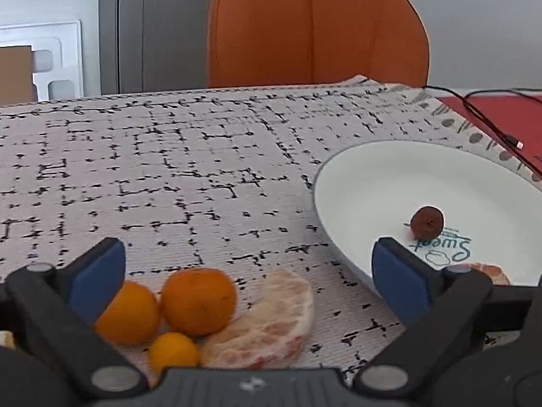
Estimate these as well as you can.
The white plate at (370, 187) and the orange at (199, 298) sit about 7.2 inches from each other.
The physical width of the orange at (199, 298) comes out to 1.6 inches.
Of the orange at (199, 298) and the white plate, the one sitting further away is the white plate.
